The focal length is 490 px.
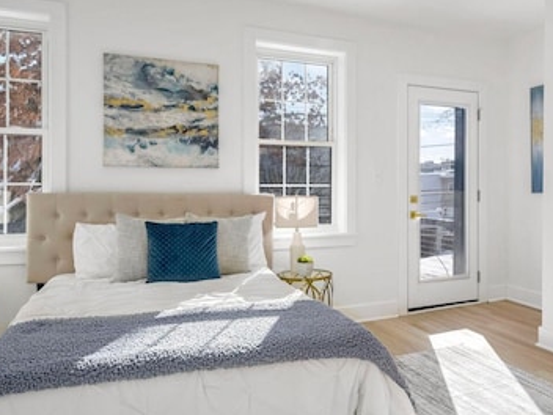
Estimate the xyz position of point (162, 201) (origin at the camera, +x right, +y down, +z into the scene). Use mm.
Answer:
(-800, -41, 3676)

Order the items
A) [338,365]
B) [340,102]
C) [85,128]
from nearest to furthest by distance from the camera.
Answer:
[338,365] < [85,128] < [340,102]

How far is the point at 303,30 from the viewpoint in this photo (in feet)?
13.5

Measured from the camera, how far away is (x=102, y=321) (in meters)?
2.24

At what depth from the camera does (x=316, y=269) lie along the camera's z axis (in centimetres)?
407

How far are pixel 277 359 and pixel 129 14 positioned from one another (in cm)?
287

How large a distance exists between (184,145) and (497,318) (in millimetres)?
3075

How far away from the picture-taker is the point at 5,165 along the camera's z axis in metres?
3.65

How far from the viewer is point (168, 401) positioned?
176 centimetres

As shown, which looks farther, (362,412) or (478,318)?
(478,318)

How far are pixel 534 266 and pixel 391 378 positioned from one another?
327 cm

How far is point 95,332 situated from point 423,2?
3.41 m

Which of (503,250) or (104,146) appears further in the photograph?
(503,250)

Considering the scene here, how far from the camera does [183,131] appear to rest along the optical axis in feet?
12.5

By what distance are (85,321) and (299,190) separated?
237cm

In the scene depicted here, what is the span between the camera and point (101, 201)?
3.56 metres

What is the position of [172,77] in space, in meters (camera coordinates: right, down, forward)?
(-0.76, -0.96, 3.78)

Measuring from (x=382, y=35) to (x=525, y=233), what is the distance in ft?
7.86

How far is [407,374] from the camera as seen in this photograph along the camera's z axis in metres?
3.05

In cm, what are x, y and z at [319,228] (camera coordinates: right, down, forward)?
(39, 19, 433)

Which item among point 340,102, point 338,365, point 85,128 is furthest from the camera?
point 340,102

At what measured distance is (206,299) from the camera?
102 inches

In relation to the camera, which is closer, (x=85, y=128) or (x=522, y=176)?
(x=85, y=128)
